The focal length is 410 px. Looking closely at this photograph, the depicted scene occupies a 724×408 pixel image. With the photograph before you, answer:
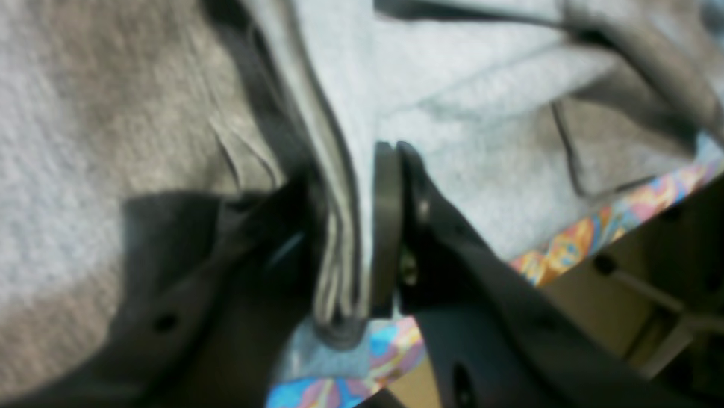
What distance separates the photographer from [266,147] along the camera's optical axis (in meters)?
0.132

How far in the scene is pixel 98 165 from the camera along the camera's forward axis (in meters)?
0.130

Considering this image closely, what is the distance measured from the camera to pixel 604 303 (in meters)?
1.314

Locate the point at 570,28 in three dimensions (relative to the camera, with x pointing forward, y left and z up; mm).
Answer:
(179, -94, 79)

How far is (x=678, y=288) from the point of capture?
134.4 cm

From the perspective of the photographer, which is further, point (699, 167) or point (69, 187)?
point (699, 167)

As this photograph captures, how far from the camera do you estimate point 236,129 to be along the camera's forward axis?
13.1 cm

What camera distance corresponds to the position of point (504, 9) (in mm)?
161

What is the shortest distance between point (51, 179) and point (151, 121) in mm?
34

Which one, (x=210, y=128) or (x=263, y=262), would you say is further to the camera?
(x=210, y=128)

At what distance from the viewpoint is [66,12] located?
123mm

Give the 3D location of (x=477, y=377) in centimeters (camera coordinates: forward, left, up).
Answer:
(7.3, -2.1, -3.1)

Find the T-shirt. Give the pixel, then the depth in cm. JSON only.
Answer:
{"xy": [30, 106], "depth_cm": 12.1}

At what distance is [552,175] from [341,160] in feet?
0.521

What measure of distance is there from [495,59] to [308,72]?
0.312ft

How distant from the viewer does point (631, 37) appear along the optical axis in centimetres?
18.6

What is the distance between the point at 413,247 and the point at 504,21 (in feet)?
0.401

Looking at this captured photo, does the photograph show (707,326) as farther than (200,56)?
Yes
